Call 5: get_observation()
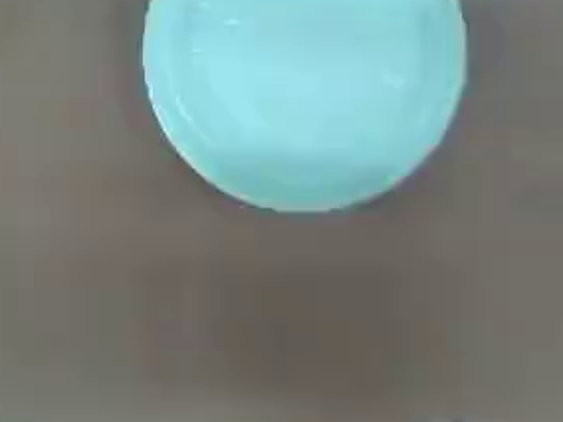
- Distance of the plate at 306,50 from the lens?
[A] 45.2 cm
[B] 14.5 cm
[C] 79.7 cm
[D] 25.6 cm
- A
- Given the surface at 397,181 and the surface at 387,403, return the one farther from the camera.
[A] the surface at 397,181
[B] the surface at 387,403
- B
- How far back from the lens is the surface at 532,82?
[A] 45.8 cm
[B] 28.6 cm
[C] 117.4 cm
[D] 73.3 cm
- A
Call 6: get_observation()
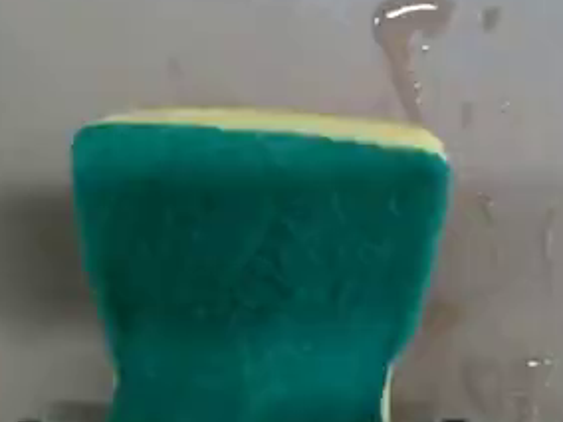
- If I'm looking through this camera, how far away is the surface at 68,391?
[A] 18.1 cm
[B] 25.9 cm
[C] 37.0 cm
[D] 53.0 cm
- A
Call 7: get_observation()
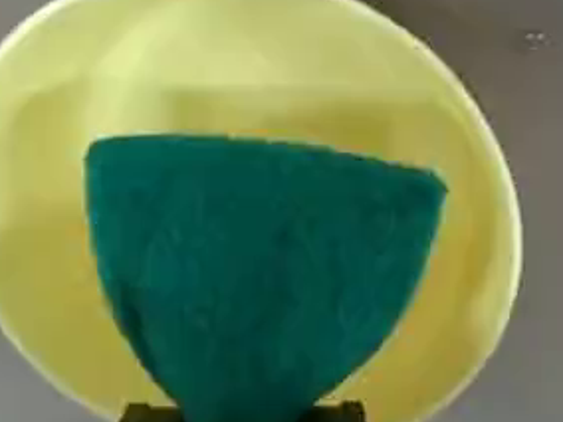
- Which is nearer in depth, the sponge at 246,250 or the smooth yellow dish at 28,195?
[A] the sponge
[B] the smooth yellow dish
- A
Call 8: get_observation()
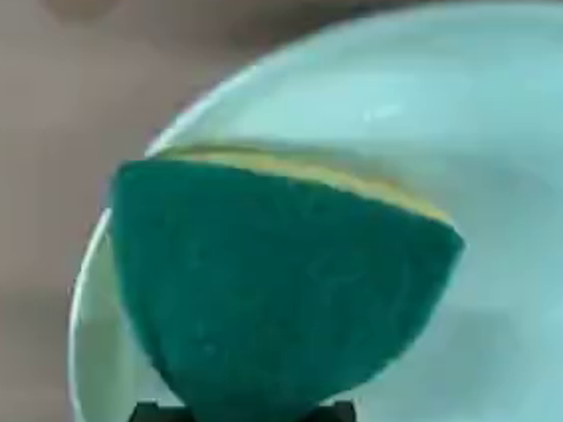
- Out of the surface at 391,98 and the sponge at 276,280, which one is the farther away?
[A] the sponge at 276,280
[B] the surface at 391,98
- B
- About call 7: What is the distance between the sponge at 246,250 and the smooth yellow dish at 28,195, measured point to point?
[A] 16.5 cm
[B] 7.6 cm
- B
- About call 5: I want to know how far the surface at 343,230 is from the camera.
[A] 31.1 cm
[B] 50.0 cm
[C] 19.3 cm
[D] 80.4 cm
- B
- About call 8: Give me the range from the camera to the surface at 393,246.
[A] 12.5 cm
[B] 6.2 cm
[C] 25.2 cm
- A
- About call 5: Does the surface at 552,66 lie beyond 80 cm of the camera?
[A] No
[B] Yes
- A
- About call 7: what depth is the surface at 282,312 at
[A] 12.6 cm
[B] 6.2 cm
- A
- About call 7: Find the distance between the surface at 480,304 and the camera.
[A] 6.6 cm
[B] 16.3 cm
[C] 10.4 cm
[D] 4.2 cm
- B
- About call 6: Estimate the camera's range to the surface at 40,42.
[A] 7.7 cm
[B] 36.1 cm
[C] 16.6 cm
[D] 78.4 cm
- C
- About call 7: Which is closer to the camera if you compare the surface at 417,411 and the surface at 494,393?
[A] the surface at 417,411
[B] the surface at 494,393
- A
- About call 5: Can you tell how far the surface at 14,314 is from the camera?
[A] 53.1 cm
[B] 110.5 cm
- A
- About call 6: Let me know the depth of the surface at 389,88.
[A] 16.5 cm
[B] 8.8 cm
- A
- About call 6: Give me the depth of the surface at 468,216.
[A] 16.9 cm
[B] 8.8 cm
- A
